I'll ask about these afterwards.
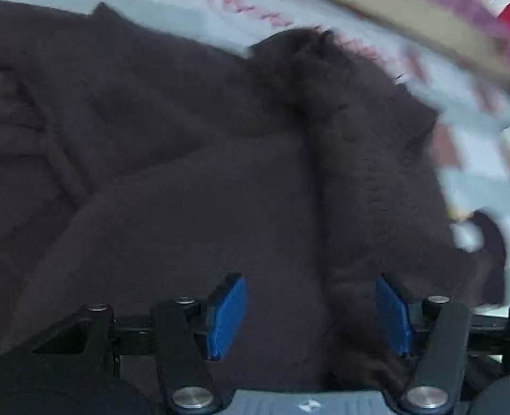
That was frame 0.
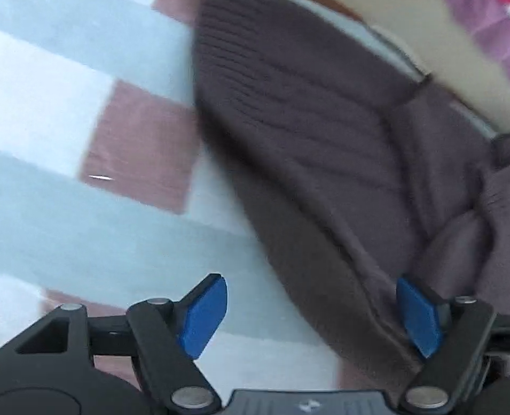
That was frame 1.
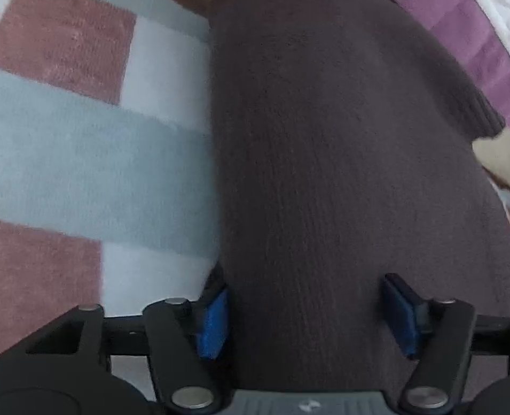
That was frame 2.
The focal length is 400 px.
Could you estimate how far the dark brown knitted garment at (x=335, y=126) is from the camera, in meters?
0.152 meters
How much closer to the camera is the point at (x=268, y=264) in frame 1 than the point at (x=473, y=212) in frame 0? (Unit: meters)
0.128 meters
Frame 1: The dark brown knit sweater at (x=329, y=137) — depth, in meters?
0.281 meters
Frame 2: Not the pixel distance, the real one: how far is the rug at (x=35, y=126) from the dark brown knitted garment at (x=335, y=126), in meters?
0.117 meters
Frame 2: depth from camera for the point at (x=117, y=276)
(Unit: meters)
0.137 meters
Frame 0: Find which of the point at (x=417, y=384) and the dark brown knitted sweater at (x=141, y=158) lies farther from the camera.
the dark brown knitted sweater at (x=141, y=158)
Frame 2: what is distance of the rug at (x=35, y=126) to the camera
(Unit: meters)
0.134 meters
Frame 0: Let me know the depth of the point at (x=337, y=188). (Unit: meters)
0.265 meters
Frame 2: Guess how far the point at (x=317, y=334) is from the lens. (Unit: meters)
0.116 meters
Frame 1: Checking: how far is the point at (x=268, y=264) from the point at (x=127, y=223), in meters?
0.088 meters
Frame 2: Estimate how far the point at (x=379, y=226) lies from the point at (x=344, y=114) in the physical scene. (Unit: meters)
0.046 meters
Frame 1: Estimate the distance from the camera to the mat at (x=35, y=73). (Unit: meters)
0.185 meters
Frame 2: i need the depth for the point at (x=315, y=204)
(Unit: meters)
0.141 meters
